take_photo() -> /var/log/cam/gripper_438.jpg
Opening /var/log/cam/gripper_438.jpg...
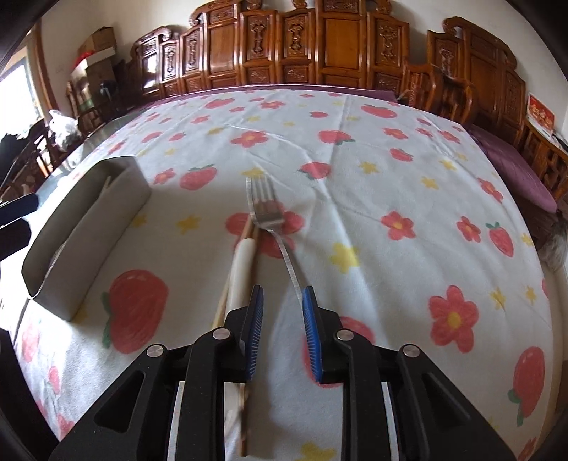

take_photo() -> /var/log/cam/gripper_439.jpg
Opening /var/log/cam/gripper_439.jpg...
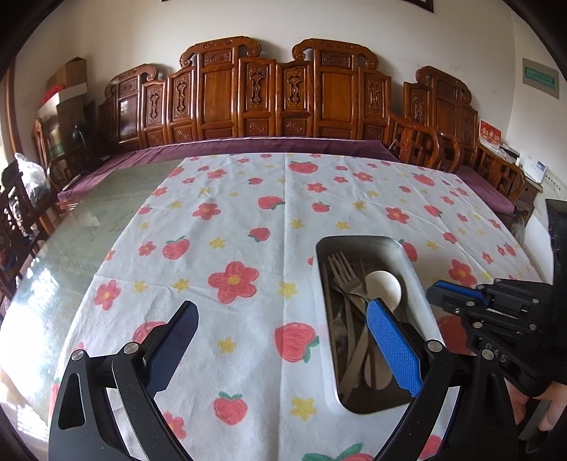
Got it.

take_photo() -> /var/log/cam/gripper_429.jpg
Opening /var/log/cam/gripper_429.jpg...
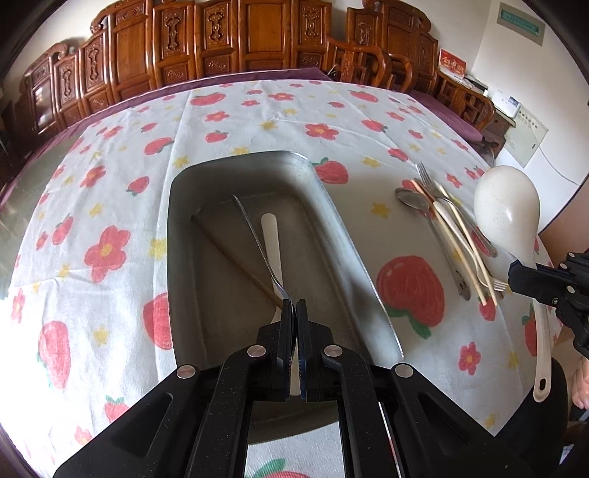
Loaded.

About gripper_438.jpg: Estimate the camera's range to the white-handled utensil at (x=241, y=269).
roughly 156 mm
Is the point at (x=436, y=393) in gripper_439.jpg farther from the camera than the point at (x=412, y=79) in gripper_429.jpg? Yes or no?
no
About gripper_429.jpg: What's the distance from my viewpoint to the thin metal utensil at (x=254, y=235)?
roughly 206 mm
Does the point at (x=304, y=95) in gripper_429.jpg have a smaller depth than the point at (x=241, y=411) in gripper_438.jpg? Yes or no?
no
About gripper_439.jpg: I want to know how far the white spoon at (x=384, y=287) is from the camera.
roughly 248 mm
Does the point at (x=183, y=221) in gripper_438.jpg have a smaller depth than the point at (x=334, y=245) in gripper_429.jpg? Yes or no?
no
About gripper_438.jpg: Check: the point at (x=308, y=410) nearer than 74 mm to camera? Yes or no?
no
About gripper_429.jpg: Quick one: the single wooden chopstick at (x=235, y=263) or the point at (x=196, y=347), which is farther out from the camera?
the single wooden chopstick at (x=235, y=263)
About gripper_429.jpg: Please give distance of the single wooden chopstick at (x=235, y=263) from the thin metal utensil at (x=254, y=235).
roughly 32 mm
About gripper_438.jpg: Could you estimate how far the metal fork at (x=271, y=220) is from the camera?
roughly 191 mm
